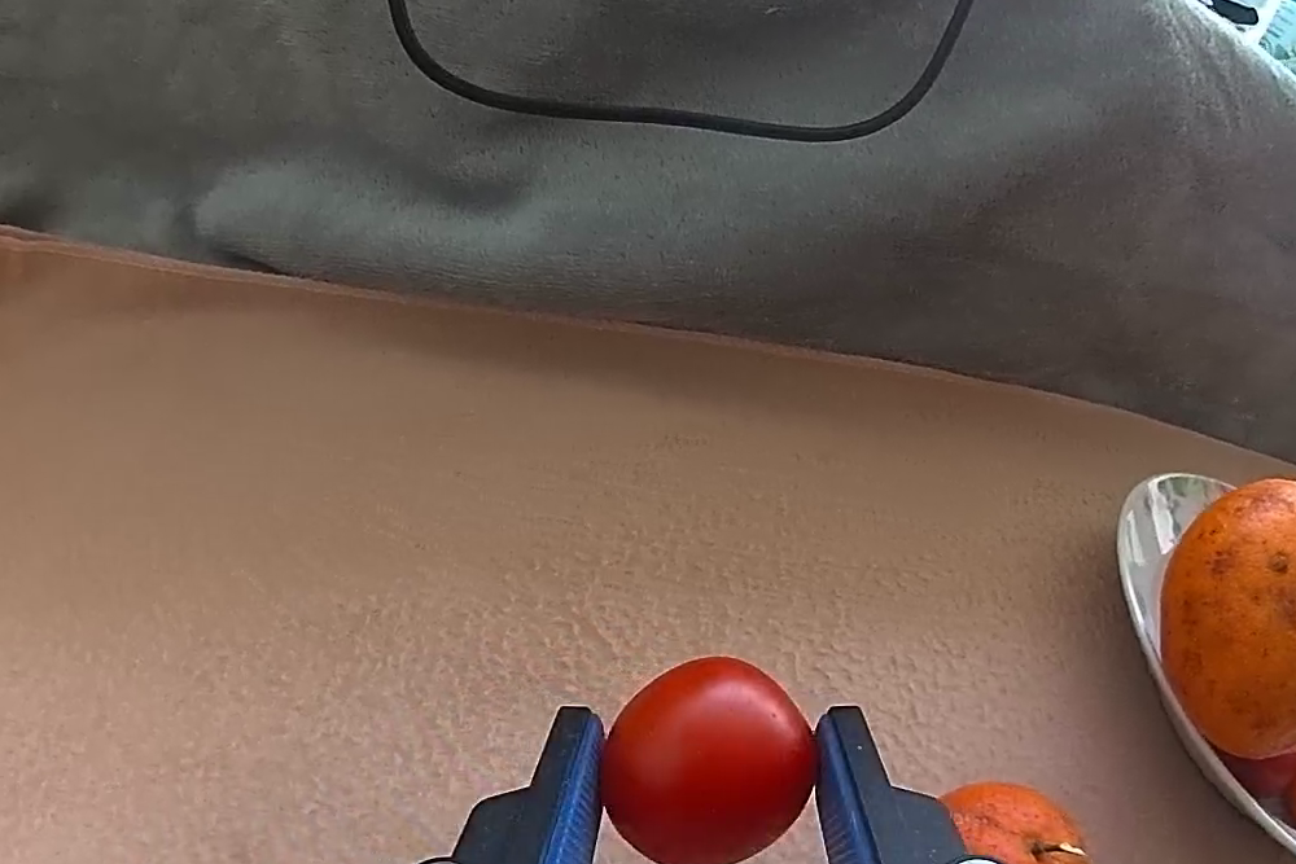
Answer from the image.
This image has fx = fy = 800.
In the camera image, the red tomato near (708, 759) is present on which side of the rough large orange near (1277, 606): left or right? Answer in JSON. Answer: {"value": "left"}
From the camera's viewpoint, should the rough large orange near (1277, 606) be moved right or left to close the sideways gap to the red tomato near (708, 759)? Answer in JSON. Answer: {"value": "left"}
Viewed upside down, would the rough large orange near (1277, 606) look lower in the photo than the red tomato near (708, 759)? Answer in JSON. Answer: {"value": "yes"}
